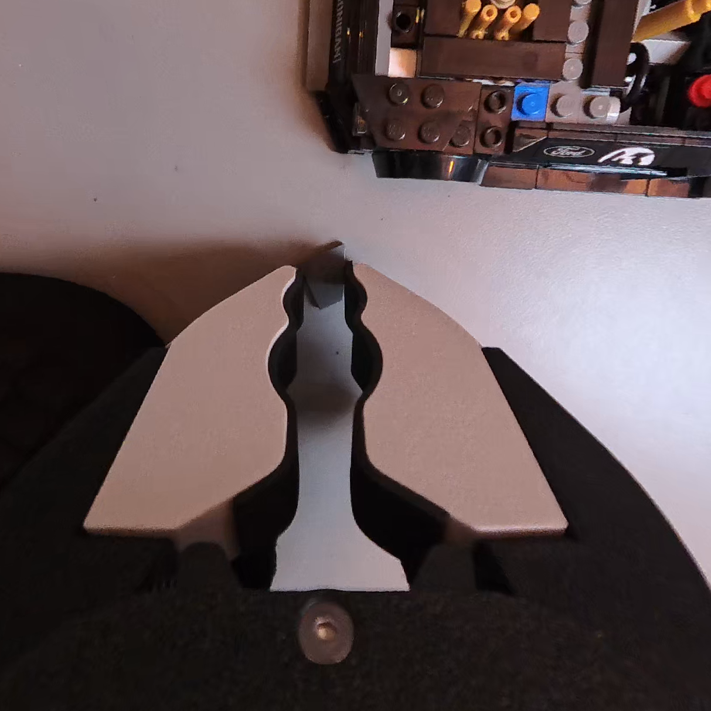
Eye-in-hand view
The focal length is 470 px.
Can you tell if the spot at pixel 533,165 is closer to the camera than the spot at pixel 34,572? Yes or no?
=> no
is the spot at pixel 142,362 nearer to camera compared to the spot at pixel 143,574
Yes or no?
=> no
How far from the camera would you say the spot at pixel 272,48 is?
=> 12.3 centimeters
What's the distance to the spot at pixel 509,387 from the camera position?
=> 8.9 centimeters
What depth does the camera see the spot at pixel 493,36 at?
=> 10.2 centimeters
